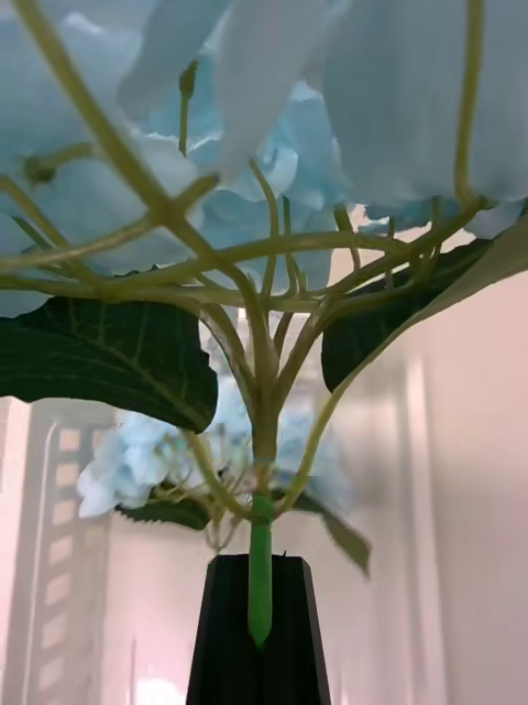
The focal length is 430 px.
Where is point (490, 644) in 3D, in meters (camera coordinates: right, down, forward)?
(0.168, 0.215, 0.313)

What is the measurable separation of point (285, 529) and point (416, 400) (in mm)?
149

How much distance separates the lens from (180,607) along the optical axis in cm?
33.3

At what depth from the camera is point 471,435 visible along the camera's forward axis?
345mm

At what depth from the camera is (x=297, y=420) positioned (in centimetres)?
32.9

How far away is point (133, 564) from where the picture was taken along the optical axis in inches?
13.68

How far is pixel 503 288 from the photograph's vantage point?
365mm

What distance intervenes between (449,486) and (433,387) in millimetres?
79

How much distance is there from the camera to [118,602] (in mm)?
340

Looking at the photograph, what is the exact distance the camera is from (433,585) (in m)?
0.326

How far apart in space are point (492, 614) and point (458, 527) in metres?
0.064

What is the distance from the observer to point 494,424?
0.344 metres

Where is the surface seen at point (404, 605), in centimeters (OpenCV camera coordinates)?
(10.8, 19.1, 32.4)

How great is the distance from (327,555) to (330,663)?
0.251ft

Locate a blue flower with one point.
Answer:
[364,99]
